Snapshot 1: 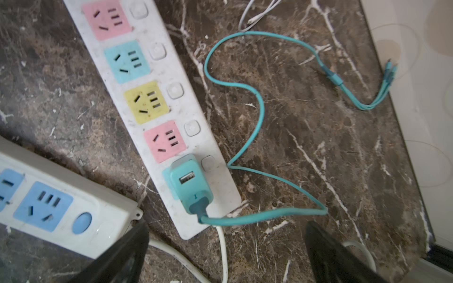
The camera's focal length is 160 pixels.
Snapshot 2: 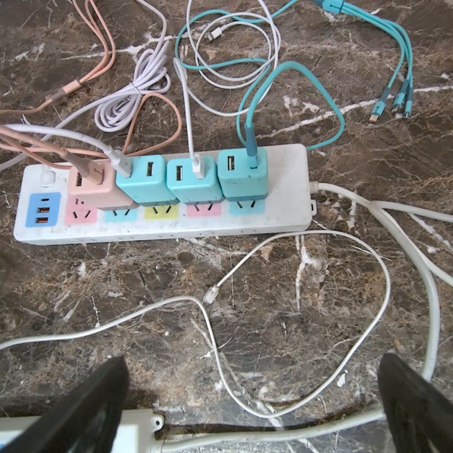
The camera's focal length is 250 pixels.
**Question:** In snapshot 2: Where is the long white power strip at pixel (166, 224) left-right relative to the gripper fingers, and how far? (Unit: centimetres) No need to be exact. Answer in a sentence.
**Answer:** Measured sideways from the fingers, the position of the long white power strip at pixel (166, 224) is 8 centimetres to the left.

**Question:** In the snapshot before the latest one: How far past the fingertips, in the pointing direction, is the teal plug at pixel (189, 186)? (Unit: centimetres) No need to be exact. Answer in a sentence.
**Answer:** Depth-wise, along the approach, the teal plug at pixel (189, 186) lies in front of the fingers by 4 centimetres.

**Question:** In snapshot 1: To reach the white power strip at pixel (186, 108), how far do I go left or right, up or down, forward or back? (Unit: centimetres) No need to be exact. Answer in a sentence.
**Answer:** The gripper-frame move from the fingertips to the white power strip at pixel (186, 108) is 4 centimetres to the left, 4 centimetres up and 11 centimetres forward.

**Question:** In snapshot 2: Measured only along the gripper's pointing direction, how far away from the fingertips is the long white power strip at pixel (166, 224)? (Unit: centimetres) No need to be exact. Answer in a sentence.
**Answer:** Along the gripper's pointing direction, the long white power strip at pixel (166, 224) lies ahead of the fingertips by 16 centimetres.

